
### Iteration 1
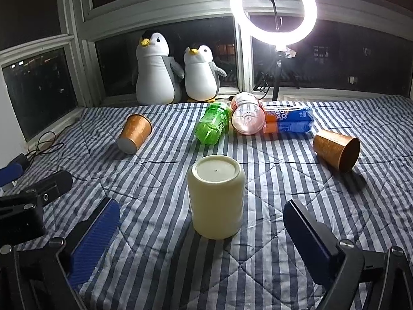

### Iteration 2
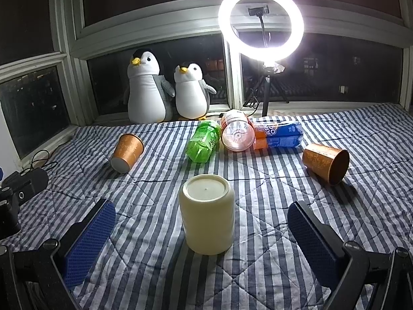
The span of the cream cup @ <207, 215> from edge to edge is seven centimetres.
